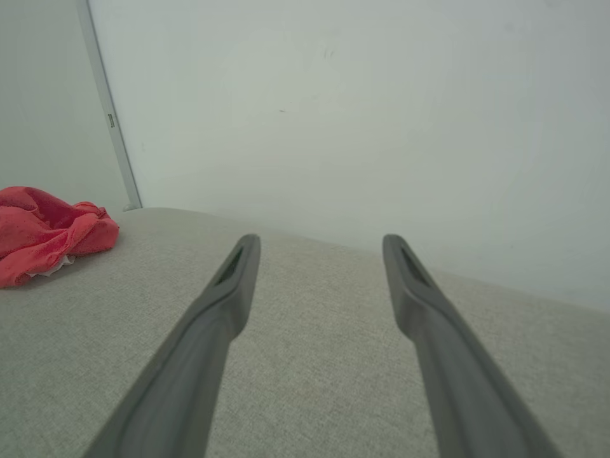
Q: How far is the garment located at (21, 236) to the pale wall located at (421, 128)? I need it in meters. Roughly is fine.
A: 0.55 m.
Q: Is the spot at pixel (507, 17) nearer to the point the photo was taken from than the pale wall located at (421, 128)? True or false?
A: True.
Q: does the spot at pixel (540, 261) sit further than 0.76 m away from the lens
True or false?
A: False.
Q: Does the camera see the garment located at (21, 236) from a shorter distance than the spot at pixel (418, 38)? True or false?
A: True.
Q: Depth to the spot at pixel (520, 244), please. I need it in meters. Roughly is fine.
A: 0.45 m.
Q: How far into the scene is the spot at pixel (426, 191), counting from the camera? I need it in meters. Roughly is fine.
A: 0.50 m.
Q: depth check: the spot at pixel (389, 328) vs the spot at pixel (81, 187), which is farther
A: The spot at pixel (81, 187).
